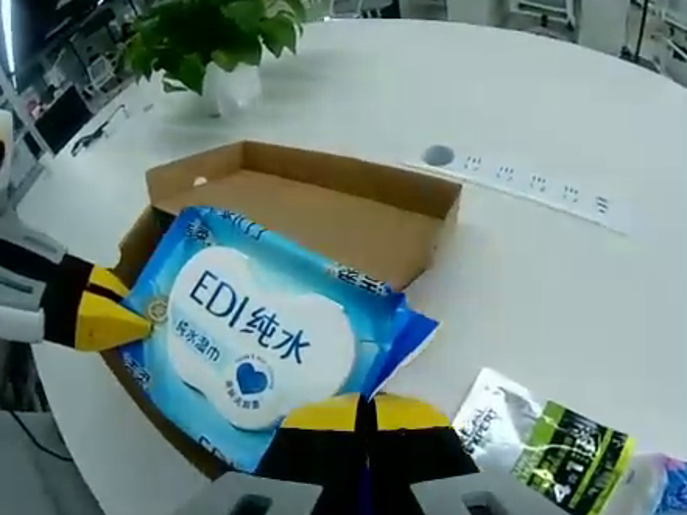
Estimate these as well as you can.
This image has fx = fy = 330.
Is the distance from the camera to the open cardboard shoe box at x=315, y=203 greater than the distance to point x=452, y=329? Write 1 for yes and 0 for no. 1
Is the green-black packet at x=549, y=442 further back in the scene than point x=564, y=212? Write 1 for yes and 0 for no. 0
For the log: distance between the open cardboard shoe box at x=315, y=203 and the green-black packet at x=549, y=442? 32.2 cm
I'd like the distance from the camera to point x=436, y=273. 29.9 cm
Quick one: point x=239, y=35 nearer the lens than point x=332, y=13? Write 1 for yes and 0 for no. 1
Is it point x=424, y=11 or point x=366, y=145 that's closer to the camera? point x=366, y=145
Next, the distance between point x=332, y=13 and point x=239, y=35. 266.2 cm
